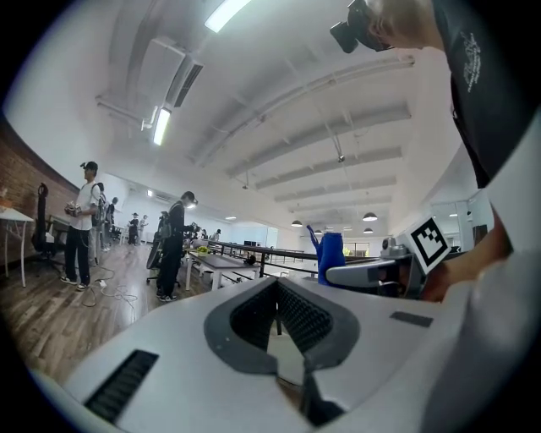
In terms of distance from the camera, does the spot at (281, 175) exceed the spot at (254, 189)? Reply YES or NO. -> NO
For the spot at (223, 276) and the spot at (204, 291), whose distance to the camera is larger? Answer in a sentence. -> The spot at (223, 276) lies farther out.
At what distance from the camera does the spot at (186, 137) appear? I need it in meters. Answer in a sentence. -> The spot at (186, 137) sits about 2.64m away.
So how far away from us is the spot at (354, 167) in this picture? I need it in meters. Tell me briefly. -> Approximately 3.69m.
How far away does the spot at (288, 98) sit from the point where this was shot? I need it in meters. Tell me briefly. -> About 1.71m.
How far is the spot at (288, 98) away from the spot at (223, 276)? I need it in meters. Tell me briefly. -> Somewhere around 3.95m.
